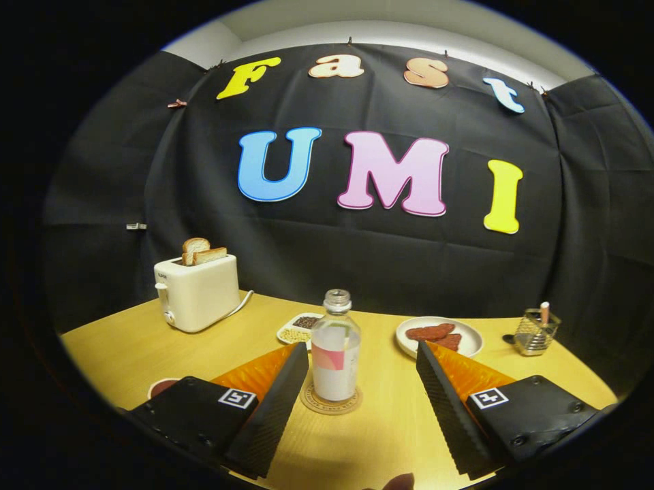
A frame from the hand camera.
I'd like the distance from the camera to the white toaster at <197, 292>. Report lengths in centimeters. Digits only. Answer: 42.4
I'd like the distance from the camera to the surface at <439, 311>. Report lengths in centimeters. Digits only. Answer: 65.0
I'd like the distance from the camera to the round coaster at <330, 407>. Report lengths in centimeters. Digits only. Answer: 20.8
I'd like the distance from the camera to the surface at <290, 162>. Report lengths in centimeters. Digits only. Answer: 70.9
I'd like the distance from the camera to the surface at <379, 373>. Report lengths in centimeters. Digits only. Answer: 27.8
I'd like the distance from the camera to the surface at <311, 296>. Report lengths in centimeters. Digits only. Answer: 74.4
